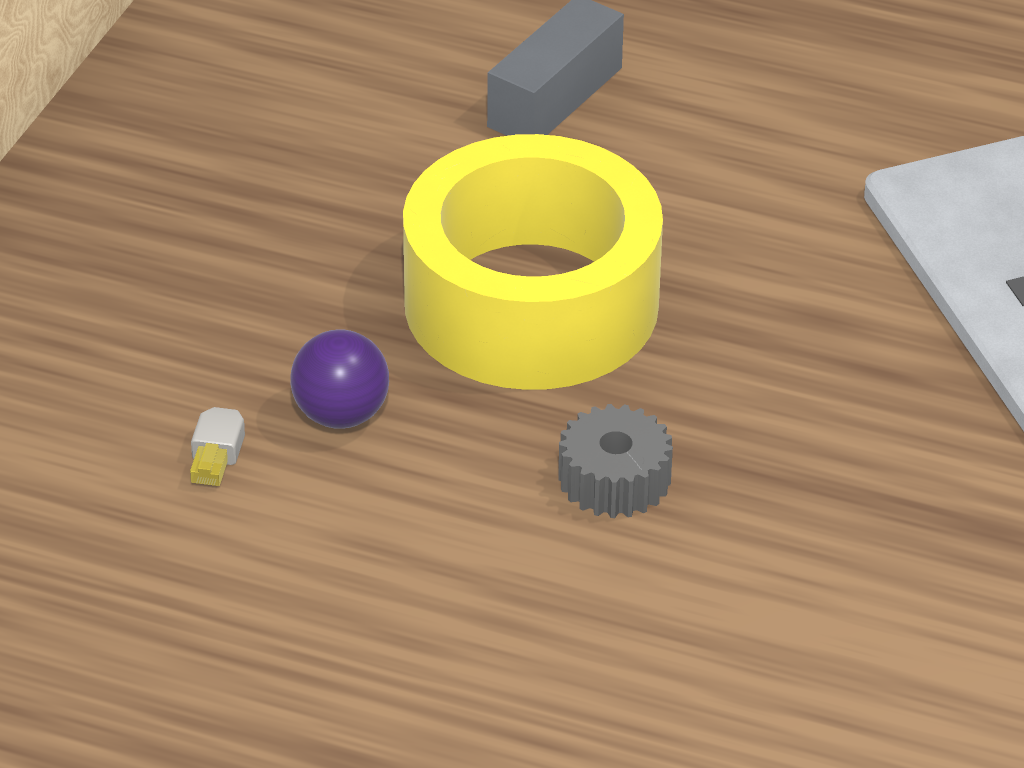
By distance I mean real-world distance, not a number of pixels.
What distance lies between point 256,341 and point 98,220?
0.106m

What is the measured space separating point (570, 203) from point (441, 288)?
3.60 inches

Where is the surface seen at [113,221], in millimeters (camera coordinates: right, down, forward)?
(-172, -70, 1557)

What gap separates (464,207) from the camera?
1518mm

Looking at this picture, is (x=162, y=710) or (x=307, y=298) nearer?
(x=162, y=710)

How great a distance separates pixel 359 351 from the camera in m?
1.441

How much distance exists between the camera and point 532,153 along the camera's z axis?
1518 millimetres

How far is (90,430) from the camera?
1.461 metres

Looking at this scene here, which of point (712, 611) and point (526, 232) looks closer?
point (712, 611)

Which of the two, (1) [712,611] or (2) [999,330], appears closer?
(1) [712,611]

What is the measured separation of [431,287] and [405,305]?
43mm

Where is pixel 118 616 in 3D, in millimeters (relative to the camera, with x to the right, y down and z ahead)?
(-151, 89, 1386)

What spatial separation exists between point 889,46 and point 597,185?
0.686 ft

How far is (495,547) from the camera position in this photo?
1.415 metres

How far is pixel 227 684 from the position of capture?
1360 mm

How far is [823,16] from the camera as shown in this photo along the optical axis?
1669 millimetres

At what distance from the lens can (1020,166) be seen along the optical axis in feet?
5.153
